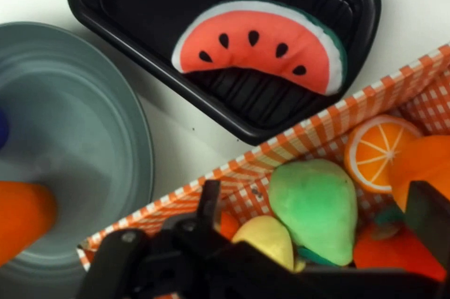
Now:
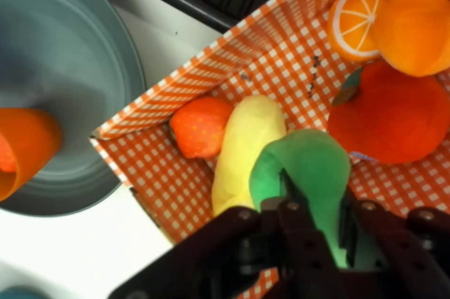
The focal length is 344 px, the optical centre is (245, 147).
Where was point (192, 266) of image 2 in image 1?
on the gripper
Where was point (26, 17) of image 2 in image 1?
[54, 96]
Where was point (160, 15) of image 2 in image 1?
[182, 113]
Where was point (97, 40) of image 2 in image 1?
[116, 127]
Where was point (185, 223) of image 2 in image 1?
out of view
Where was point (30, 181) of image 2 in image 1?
[12, 262]
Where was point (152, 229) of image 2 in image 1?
out of view
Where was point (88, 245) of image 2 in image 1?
out of view
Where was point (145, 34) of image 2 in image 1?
[163, 129]
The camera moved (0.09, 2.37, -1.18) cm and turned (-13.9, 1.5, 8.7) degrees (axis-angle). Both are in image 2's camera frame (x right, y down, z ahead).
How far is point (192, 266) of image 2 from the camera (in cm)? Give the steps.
In image 1: it moves with the camera, so can't triangulate
Depth by eye ~ 9.4 cm
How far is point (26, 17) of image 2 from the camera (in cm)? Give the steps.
In image 1: (54, 96)
Lens distortion: small
With the camera's turn undone = (54, 96) rotated by (13.9, -1.5, -8.7) degrees = (18, 38)
Shift in y = 38 - 17 = 21 px
Pixels from centre = 38 - 147 = -109 px
Depth = (focal length * move down - pixels from centre * move ahead) / shift = (344 * 2.37 - (-109) * (-1.18)) / 21 = (815.28 - 128.62) / 21 = 686.66 / 21 = 32.7 cm
